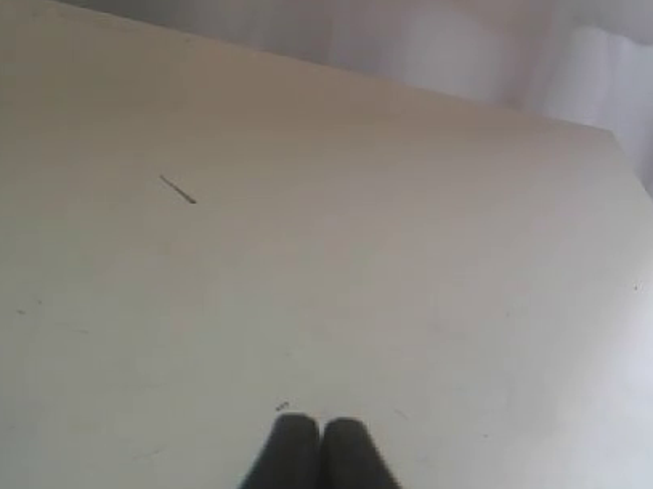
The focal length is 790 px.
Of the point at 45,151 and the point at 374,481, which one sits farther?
the point at 45,151

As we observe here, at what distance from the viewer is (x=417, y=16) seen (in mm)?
688

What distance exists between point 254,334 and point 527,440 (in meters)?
0.136

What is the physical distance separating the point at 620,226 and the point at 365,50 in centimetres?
28.3

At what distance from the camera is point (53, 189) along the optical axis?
18.01 inches

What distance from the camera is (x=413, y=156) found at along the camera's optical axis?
58.3 centimetres

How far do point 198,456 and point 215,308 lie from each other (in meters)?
0.095

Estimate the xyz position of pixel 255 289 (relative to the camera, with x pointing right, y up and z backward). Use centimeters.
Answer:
(-3.7, -2.4, -41.4)

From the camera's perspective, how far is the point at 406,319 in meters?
0.415

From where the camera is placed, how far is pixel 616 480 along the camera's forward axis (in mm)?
346

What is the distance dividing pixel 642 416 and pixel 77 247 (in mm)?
297

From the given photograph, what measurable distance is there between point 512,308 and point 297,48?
369mm

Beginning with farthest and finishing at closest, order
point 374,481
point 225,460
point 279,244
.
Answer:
point 279,244
point 225,460
point 374,481

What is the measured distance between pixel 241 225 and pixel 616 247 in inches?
9.75

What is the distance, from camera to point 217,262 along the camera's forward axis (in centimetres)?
42.8

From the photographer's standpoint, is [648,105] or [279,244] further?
[648,105]

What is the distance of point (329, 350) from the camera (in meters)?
0.383

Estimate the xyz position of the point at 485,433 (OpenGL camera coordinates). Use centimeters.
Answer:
(7.1, -8.5, -35.5)

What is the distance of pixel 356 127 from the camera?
0.609 metres

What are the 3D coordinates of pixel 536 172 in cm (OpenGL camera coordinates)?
(15.8, 5.4, -59.7)

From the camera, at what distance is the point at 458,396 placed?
1.222 feet

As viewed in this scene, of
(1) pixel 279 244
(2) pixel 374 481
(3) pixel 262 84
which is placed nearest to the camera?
(2) pixel 374 481

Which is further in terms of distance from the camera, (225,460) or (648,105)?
(648,105)
